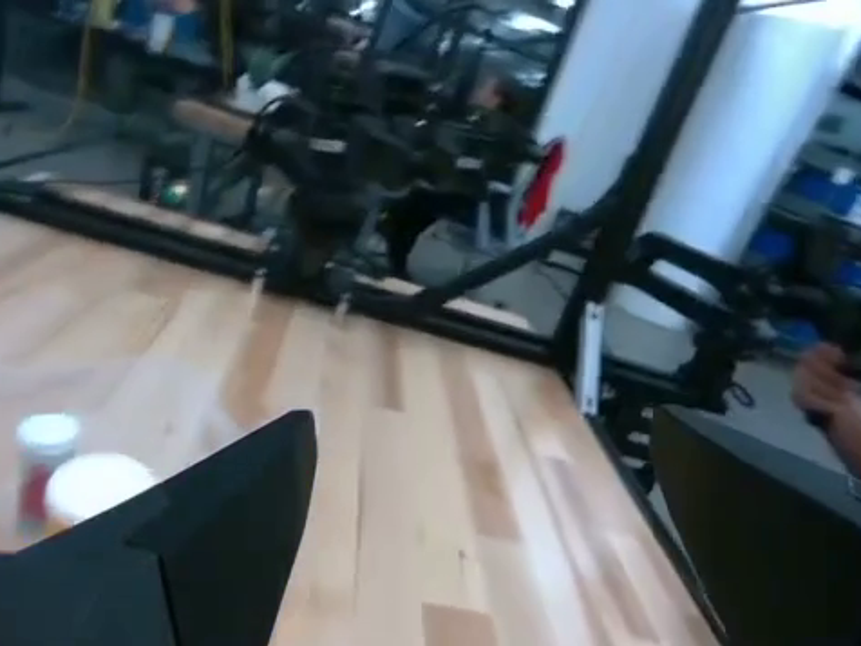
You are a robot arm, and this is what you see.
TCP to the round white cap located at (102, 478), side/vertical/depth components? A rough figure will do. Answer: 6 inches to the left; 4 inches down; 5 inches forward
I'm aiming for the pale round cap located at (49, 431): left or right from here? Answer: Left
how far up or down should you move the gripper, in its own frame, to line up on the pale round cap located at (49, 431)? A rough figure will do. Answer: 4 inches down
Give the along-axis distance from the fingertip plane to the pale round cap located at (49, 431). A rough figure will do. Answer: Approximately 6 inches
